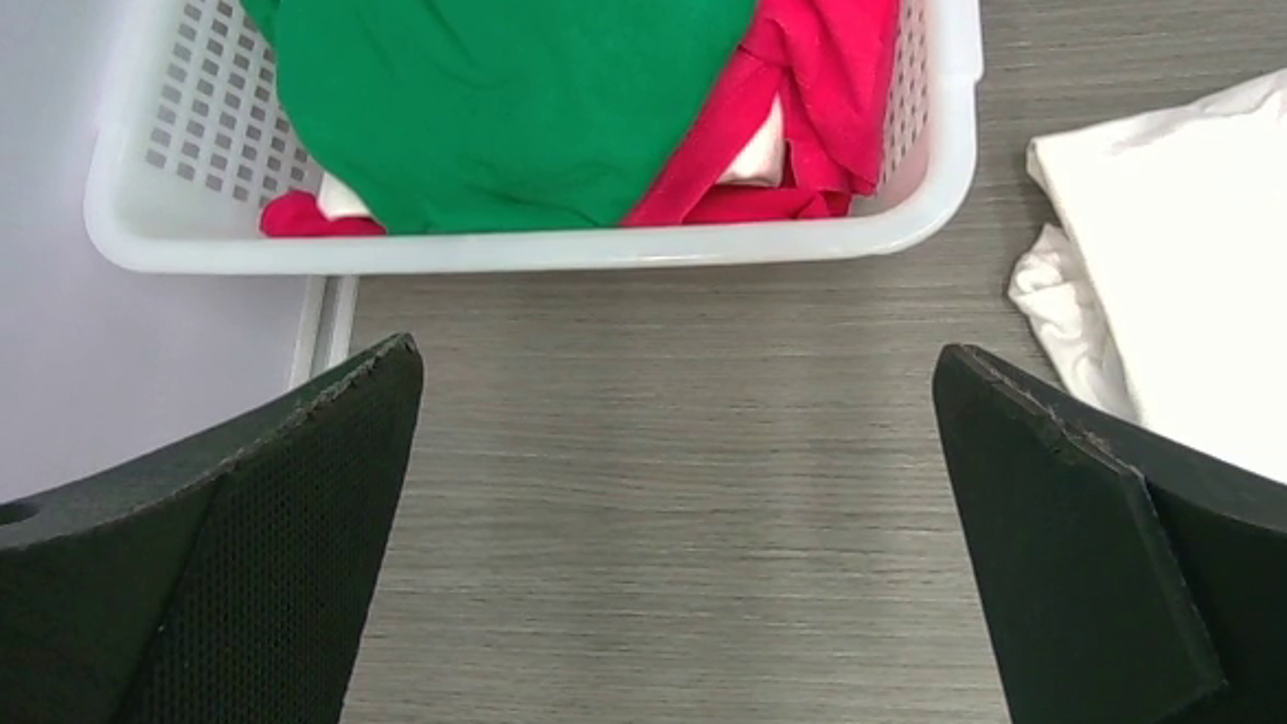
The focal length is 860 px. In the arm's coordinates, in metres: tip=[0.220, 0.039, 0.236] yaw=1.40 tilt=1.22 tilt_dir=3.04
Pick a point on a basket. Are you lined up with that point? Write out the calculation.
Basket: pixel (198, 143)
Going straight down, the gripper lands at: (791, 470)
Offset right in the image ≈ -0.255 m
Offset up in the image ≈ 0.141 m
Image right, in the arm's axes = (cos(yaw), sin(yaw)) = (cos(1.40), sin(1.40)) = (0.170, 0.985)
Image up, in the arm's axes = (-sin(yaw), cos(yaw)) = (-0.985, 0.170)
Move = offset right × image right + offset up × image up = -0.255 × (0.170, 0.985) + 0.141 × (-0.985, 0.170) = (-0.182, -0.227) m
Target = tip + move = (0.220, 0.039) + (-0.182, -0.227) = (0.038, -0.188) m
Length of the move = √((-0.182)² + (-0.227)²) = 0.291 m
Lined up (within 0.02 m)? 0.291 ≥ 0.02, so no
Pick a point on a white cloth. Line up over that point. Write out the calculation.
White cloth: pixel (1235, 220)
Going straight down, the gripper lands at: (791, 470)
Offset right in the image ≈ 0.174 m
Offset up in the image ≈ 0.083 m
Image right, in the arm's axes = (cos(yaw), sin(yaw)) = (cos(1.40), sin(1.40)) = (0.170, 0.985)
Image up, in the arm's axes = (-sin(yaw), cos(yaw)) = (-0.985, 0.170)
Move = offset right × image right + offset up × image up = 0.174 × (0.170, 0.985) + 0.083 × (-0.985, 0.170) = (-0.052, 0.185) m
Target = tip + move = (0.220, 0.039) + (-0.052, 0.185) = (0.168, 0.224) m
Length of the move = √((-0.052)² + 0.185²) = 0.192 m
Lined up before the move (within 0.02 m)? 0.192 ≥ 0.02, so no
